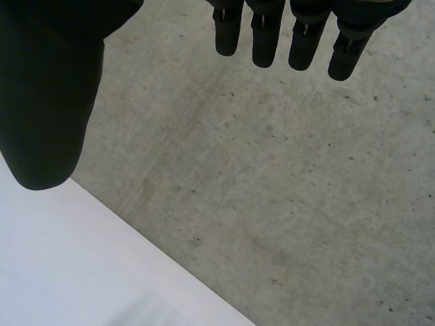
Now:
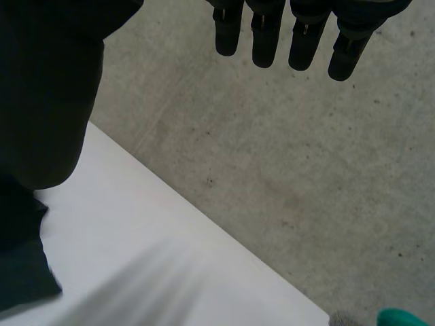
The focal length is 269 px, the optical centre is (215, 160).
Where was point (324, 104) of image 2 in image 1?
[303, 162]
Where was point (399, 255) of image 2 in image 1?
[390, 309]
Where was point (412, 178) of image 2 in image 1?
[392, 230]
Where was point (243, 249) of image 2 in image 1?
[233, 311]
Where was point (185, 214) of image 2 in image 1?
[172, 278]
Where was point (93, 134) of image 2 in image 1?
[78, 196]
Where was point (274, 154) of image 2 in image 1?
[259, 210]
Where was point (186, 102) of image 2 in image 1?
[172, 161]
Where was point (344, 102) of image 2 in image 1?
[322, 159]
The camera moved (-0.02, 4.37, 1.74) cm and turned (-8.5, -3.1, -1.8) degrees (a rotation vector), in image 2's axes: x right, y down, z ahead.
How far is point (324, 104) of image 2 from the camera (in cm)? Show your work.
In image 1: (303, 162)
Lens distortion: small
Corrected for the turn = (303, 162) rotated by (8.5, 3.1, 1.8) degrees = (321, 125)
Shift in y = 125 − 104 = 21 px
Pixels from centre = 125 − 160 = -35 px
Depth = (focal length × move down − pixels from centre × move ahead) / shift = (269 × 4.37 − (-35) × 1.74) / 21 = (1175.53 − (-60.9)) / 21 = 1236.43 / 21 = 58.9 cm
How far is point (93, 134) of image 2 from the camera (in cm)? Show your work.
In image 1: (78, 196)
Lens distortion: small
Corrected for the turn = (78, 196) rotated by (8.5, 3.1, 1.8) degrees = (96, 152)
Shift in y = 152 − 134 = 18 px
Pixels from centre = 152 − 160 = -8 px
Depth = (focal length × move down − pixels from centre × move ahead) / shift = (269 × 4.37 − (-8) × 1.74) / 18 = (1175.53 − (-13.92)) / 18 = 1189.45 / 18 = 66.1 cm
